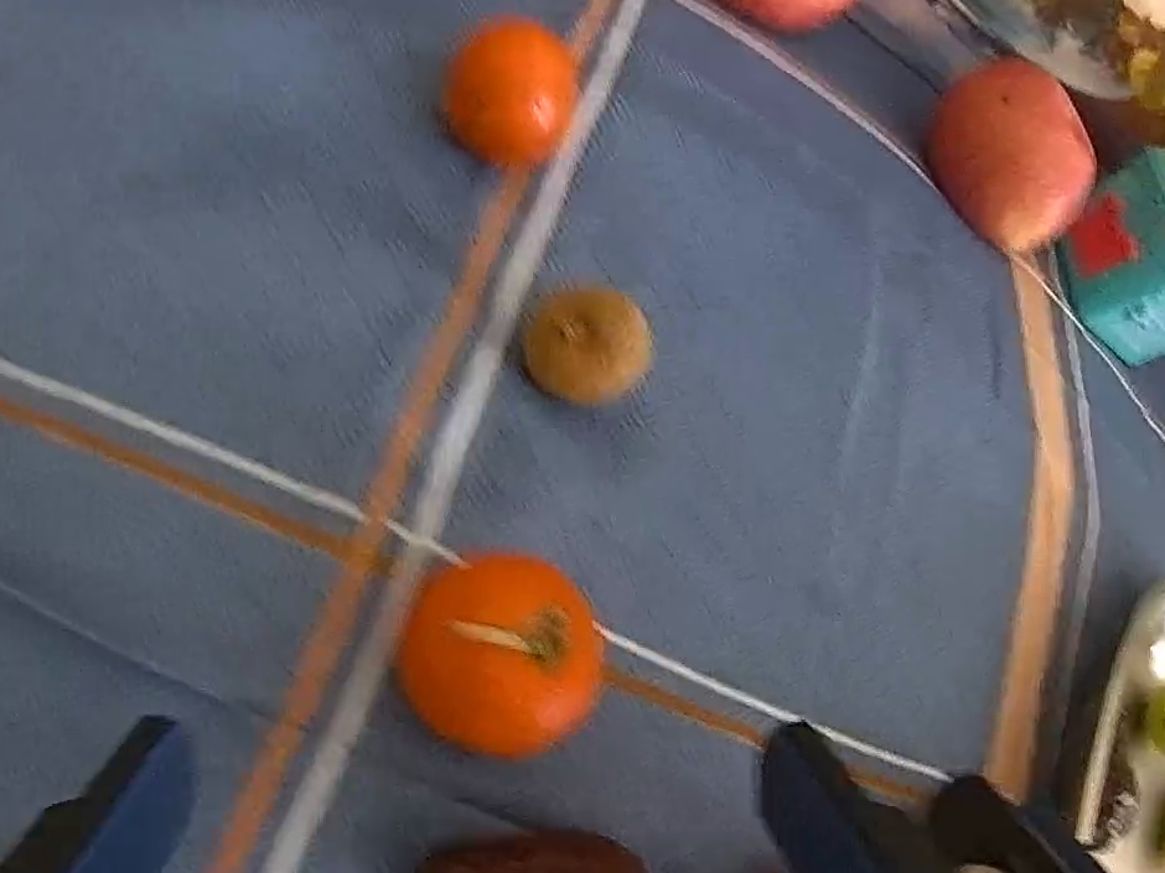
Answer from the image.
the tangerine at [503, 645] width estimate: 4 centimeters
